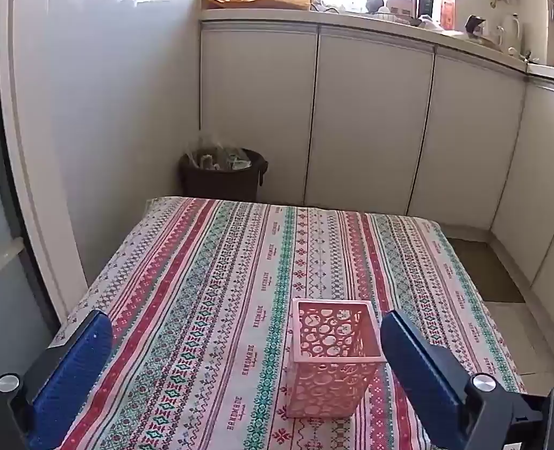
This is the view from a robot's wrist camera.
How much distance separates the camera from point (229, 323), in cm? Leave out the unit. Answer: 40
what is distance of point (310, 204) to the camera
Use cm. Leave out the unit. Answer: 124
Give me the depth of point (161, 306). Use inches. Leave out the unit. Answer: 16
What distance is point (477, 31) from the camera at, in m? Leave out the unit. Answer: 1.01
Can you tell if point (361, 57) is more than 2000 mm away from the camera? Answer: No.
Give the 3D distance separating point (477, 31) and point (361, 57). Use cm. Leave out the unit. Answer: 61
